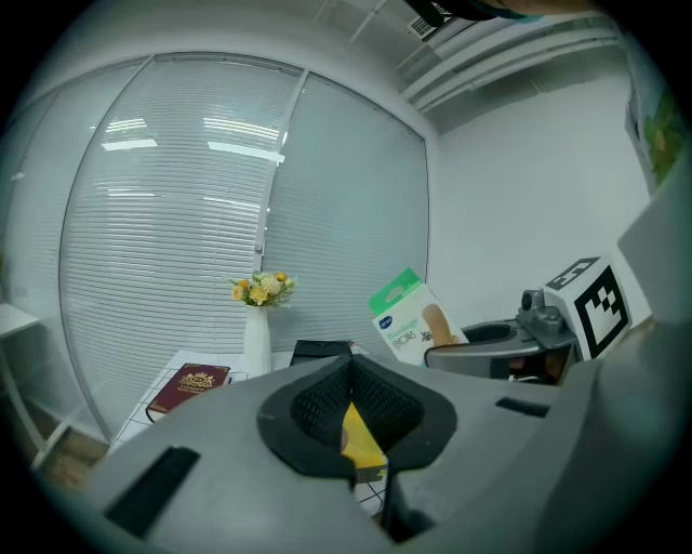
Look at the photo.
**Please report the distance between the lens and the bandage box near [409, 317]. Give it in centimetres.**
15.4 centimetres, roughly.

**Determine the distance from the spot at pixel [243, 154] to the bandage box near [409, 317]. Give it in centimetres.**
Around 85.0 centimetres, point to point.

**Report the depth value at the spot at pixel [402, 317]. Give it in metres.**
Around 0.156 metres.

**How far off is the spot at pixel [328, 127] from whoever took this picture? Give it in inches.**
Somewhere near 28.1 inches.

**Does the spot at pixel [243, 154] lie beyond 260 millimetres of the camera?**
yes

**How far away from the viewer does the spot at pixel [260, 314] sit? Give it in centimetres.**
Approximately 45.3 centimetres.

